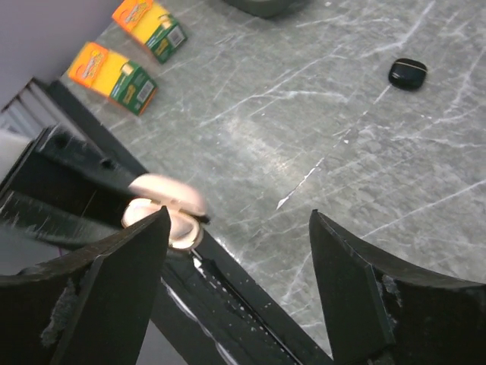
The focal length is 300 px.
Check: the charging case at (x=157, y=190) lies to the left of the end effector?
Yep.
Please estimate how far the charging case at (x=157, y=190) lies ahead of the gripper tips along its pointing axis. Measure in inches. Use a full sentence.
The approach depth from the fingertips to the charging case at (x=157, y=190) is about 1.4 in.
